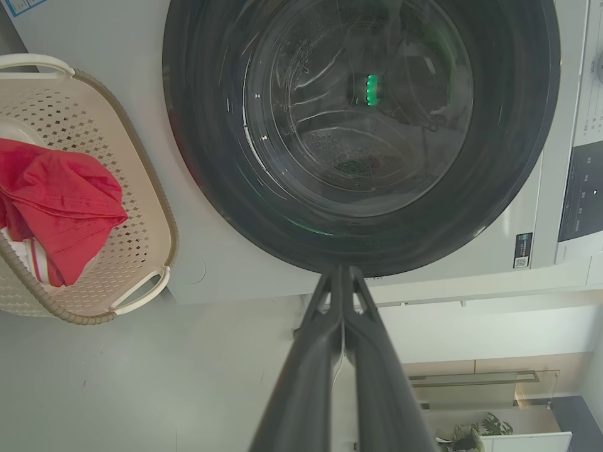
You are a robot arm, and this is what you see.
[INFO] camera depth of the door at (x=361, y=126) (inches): 18.4
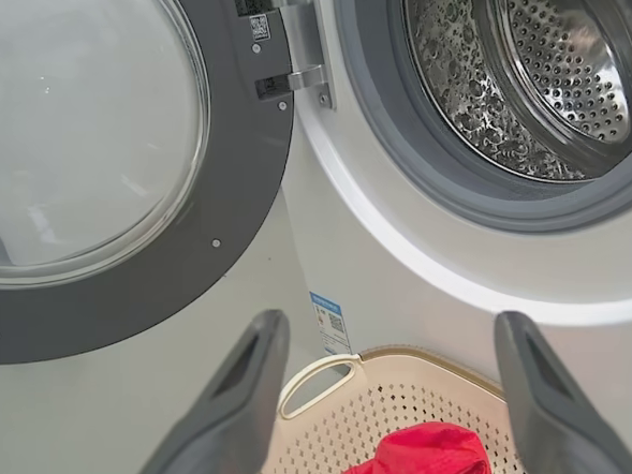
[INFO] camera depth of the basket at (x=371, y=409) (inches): 23.4
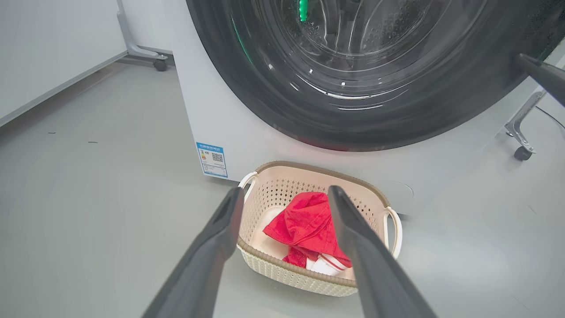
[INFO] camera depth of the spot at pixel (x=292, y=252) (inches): 16.7
